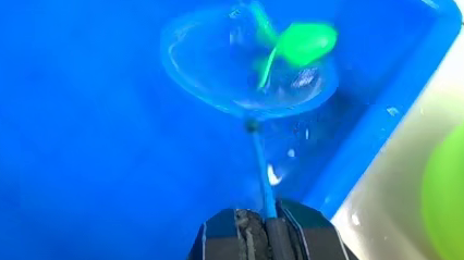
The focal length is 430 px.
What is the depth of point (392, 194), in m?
0.20
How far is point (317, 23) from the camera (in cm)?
18.8
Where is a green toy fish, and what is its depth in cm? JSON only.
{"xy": [291, 45], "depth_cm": 17.2}
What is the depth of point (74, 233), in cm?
17.9
